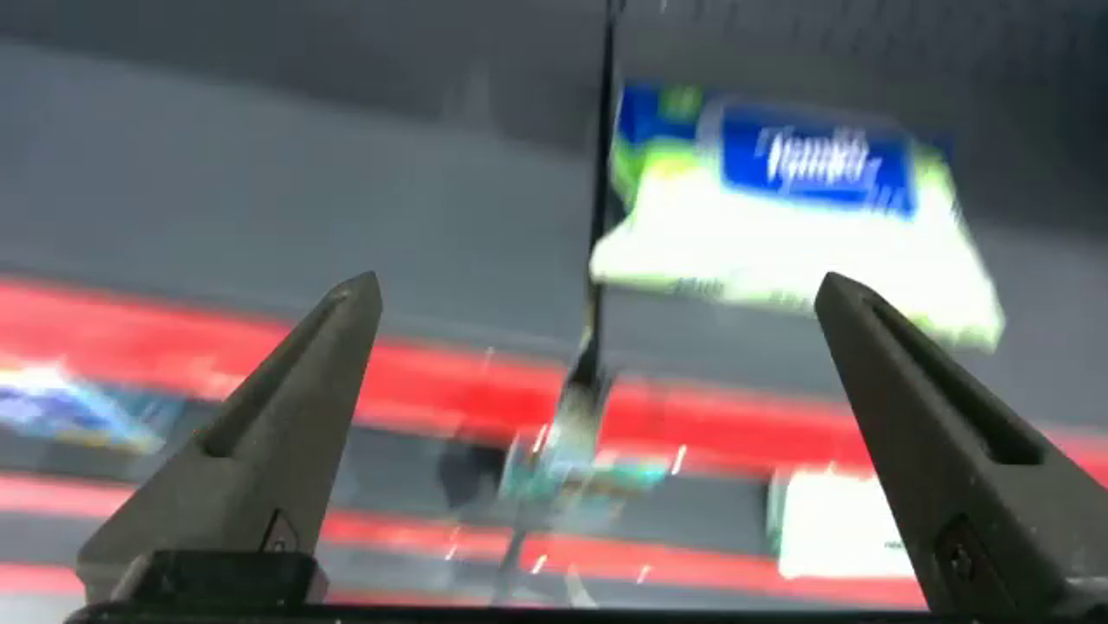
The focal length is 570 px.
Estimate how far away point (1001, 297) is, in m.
0.314
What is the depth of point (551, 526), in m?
0.593
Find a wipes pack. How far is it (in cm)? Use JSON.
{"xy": [797, 207], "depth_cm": 26.3}
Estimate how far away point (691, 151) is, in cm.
27.5
